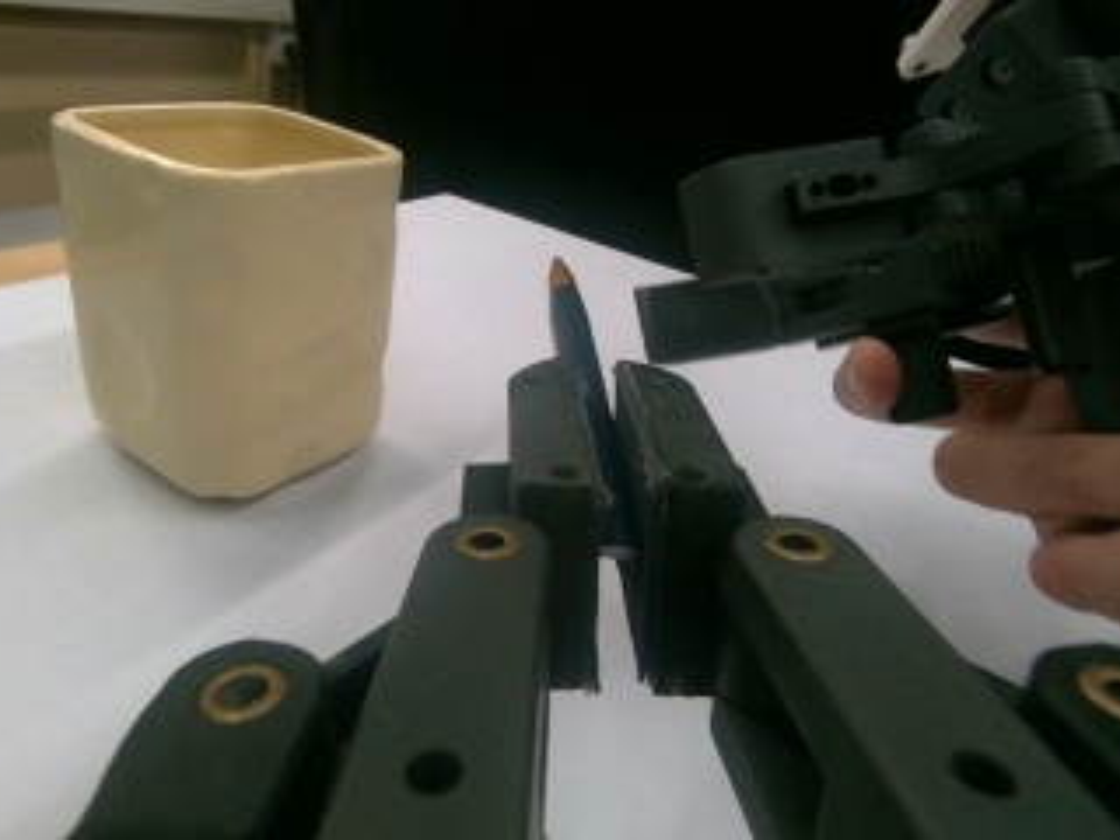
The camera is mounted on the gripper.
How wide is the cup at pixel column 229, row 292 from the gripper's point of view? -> 9.8 centimetres
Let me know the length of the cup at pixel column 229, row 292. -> 13.9 centimetres
